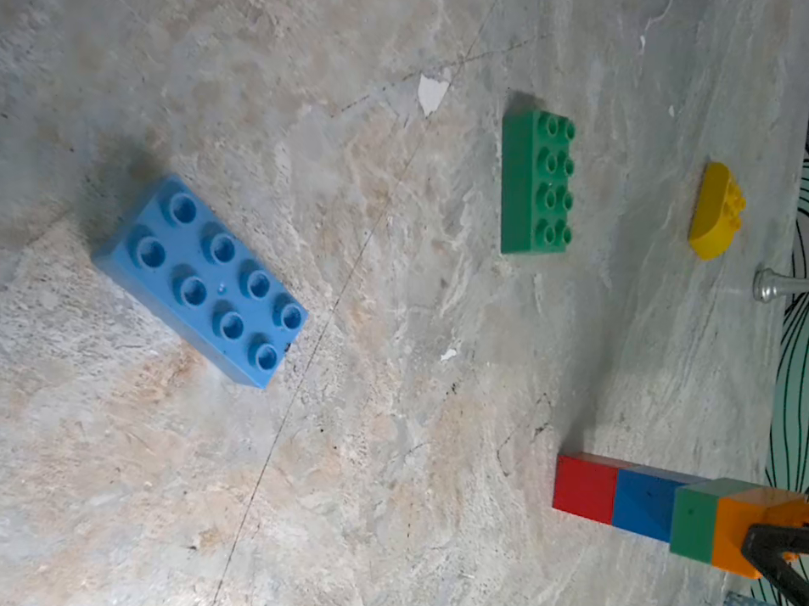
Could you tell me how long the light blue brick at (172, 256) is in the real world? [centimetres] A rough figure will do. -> 6 centimetres
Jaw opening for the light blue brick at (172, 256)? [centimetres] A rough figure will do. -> 3 centimetres
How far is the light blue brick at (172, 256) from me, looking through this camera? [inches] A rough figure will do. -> 7 inches
